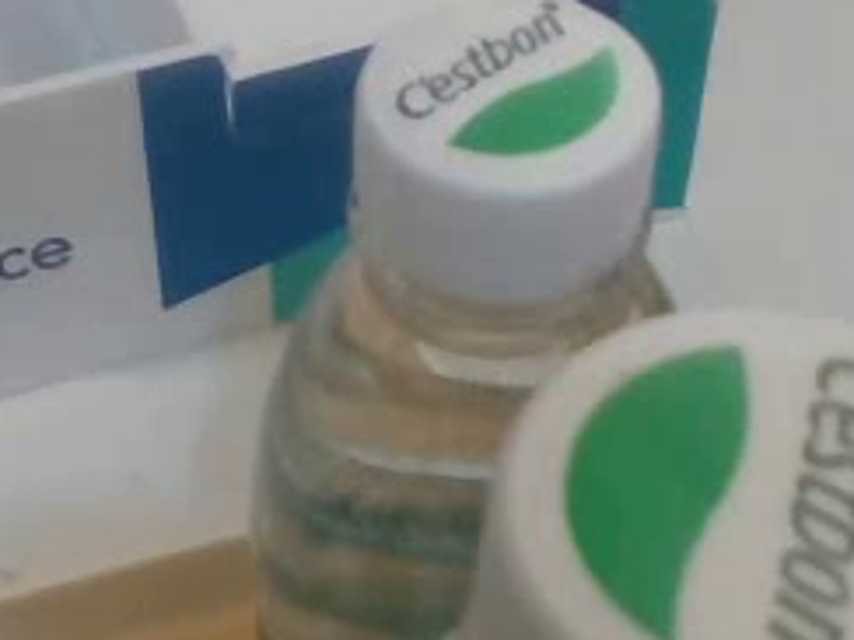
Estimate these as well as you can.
depth from camera for the white cap at (505,120)
Give it in millimeters. Digits only. 219
How much is the width of the white cap at (505,120) (millimeters)? Digits only. 31
